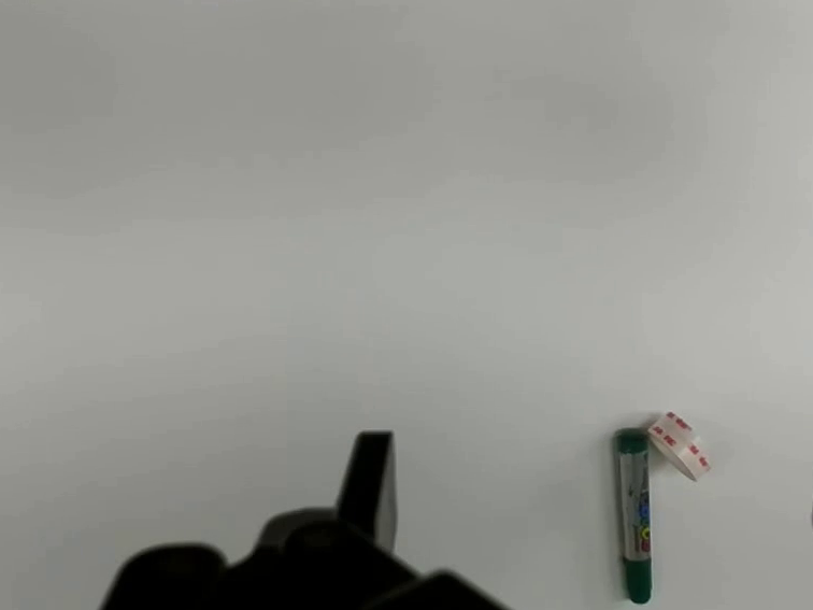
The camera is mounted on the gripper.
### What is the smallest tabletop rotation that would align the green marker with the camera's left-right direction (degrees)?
83 degrees

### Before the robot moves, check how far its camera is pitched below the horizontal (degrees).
81 degrees

